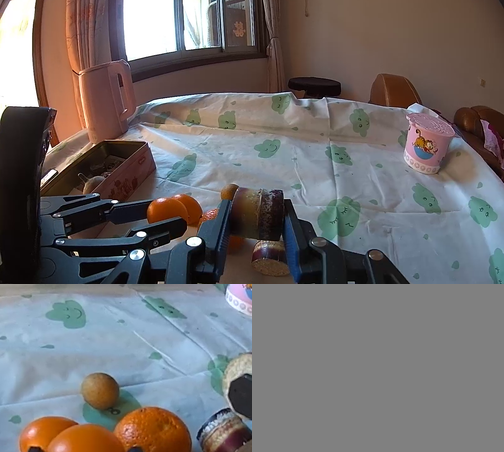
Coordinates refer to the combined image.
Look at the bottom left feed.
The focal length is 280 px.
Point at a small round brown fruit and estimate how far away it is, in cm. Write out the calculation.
Pixel: (100, 390)
Opposite edges: (82, 381), (118, 401)
Apparent size = √((118 - 82)² + (401 - 381)²) = 41 px
Actual size ≈ 2.8 cm
Distance from the camera = focal length × actual size / apparent size = 280 × 2.8 / 41 = 19.1 cm
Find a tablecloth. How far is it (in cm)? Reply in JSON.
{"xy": [11, 327], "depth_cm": 27.7}
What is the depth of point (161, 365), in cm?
24.4
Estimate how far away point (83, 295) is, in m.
0.343
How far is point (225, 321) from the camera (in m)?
0.331
